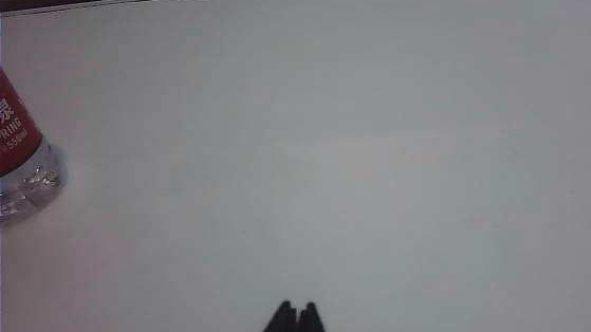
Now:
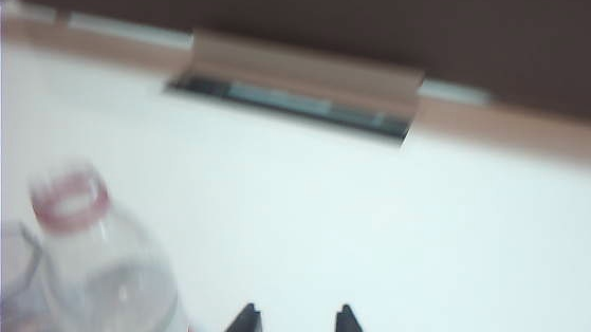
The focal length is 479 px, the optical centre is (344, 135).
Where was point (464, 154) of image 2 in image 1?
out of view
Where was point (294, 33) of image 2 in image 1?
out of view
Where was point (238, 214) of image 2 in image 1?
[72, 65]
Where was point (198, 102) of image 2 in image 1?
[14, 13]
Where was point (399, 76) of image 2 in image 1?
out of view
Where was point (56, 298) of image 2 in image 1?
out of view
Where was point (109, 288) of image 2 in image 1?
out of view
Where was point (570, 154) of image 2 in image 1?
out of view
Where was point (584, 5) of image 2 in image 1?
out of view
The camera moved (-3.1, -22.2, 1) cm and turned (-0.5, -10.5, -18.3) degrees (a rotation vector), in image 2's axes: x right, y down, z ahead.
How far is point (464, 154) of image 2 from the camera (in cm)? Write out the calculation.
Match in image 1: out of view, so can't triangulate
Estimated depth ~ 59.2 cm
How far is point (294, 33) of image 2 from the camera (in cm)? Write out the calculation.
Match in image 1: out of view, so can't triangulate
Estimated depth ~ 70.5 cm
